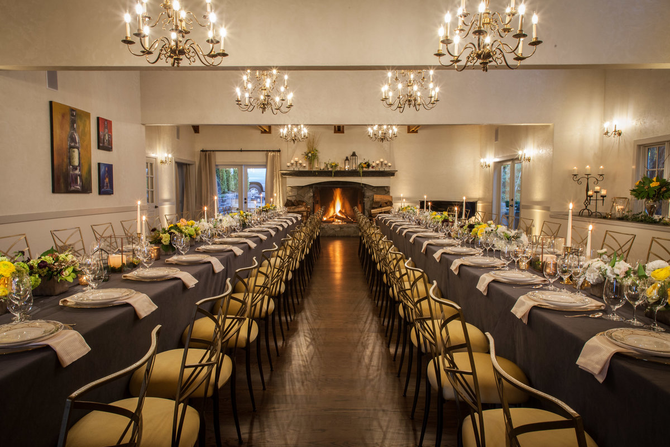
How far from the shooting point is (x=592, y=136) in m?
8.62

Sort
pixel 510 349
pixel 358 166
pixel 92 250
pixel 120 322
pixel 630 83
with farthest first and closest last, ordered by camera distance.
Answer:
pixel 358 166, pixel 630 83, pixel 92 250, pixel 510 349, pixel 120 322

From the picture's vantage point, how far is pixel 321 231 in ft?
41.6

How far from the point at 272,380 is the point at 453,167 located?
11.9 metres

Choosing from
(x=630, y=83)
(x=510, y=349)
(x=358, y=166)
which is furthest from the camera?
(x=358, y=166)

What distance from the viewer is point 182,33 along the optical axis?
3391 millimetres

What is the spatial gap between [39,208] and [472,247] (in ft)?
20.2

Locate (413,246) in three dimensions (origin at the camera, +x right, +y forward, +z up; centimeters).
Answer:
(109, 538, -31)

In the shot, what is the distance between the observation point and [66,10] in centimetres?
530

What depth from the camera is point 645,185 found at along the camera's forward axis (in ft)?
19.9

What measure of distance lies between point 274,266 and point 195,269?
2.44 ft

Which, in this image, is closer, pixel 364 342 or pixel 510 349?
pixel 510 349

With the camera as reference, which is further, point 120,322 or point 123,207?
point 123,207

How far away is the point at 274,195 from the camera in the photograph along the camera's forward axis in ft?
43.8

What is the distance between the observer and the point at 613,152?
815 cm

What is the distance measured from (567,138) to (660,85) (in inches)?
78.7

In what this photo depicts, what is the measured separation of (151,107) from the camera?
8859mm

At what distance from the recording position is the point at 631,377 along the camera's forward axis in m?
1.25

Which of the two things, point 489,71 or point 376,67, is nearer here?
point 376,67

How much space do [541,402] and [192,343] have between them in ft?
6.74

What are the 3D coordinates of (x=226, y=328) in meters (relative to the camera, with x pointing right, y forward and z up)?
(-0.62, 2.24, -0.61)

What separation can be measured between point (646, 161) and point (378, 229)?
18.0ft

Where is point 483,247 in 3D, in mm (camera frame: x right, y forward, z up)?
(1492, 3912, -239)
